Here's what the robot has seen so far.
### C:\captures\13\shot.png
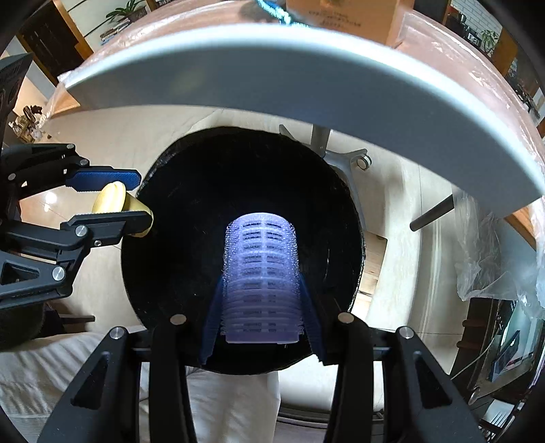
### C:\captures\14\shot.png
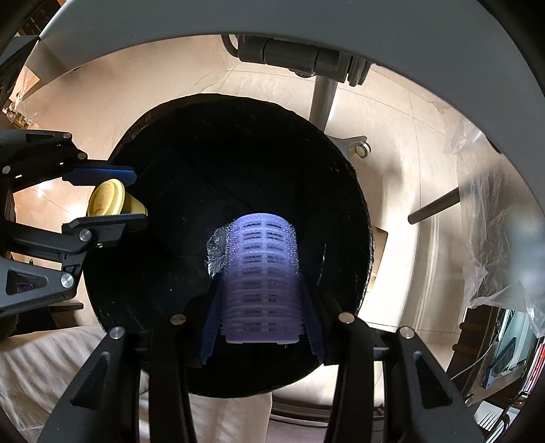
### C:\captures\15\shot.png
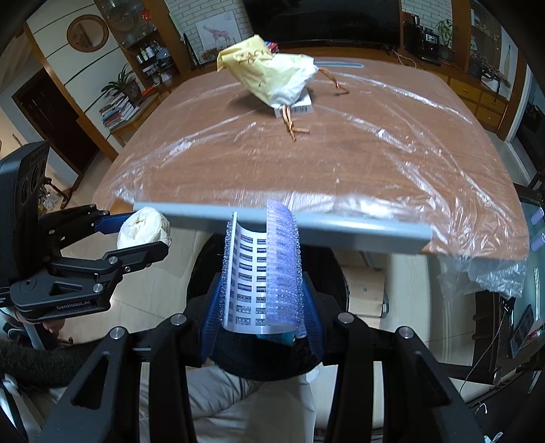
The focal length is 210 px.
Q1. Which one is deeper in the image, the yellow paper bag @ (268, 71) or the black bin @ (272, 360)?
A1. the black bin

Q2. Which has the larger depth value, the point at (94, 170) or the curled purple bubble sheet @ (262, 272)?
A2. the point at (94, 170)

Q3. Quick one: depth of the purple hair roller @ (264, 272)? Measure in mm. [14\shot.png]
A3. 102 mm

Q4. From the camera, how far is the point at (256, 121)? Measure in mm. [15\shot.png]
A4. 261 mm

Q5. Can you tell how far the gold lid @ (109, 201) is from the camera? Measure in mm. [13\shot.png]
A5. 103 mm

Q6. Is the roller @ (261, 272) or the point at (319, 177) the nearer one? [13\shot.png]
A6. the roller @ (261, 272)

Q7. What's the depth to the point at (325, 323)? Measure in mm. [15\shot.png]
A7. 77 mm

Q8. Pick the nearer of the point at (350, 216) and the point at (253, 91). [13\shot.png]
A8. the point at (253, 91)

